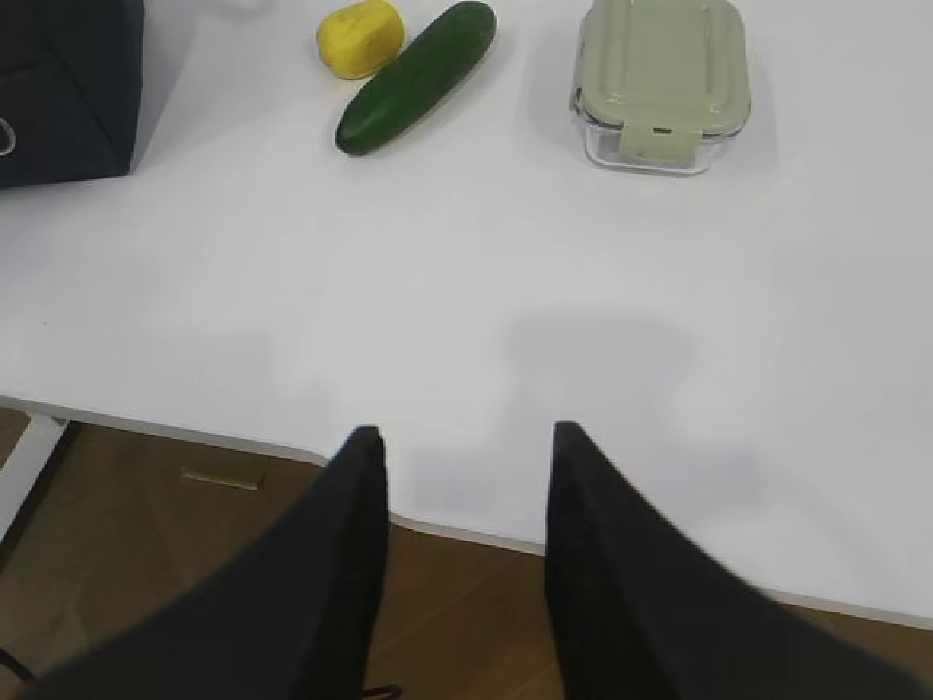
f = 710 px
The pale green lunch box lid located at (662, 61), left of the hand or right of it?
right
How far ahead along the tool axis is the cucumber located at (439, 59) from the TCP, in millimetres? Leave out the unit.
421
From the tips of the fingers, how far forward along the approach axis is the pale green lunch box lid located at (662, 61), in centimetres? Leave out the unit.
37.1
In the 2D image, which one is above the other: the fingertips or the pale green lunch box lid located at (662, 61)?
the pale green lunch box lid located at (662, 61)
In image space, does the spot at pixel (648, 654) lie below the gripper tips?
yes
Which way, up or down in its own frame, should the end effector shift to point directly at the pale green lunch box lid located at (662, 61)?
up
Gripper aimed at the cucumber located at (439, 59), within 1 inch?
no
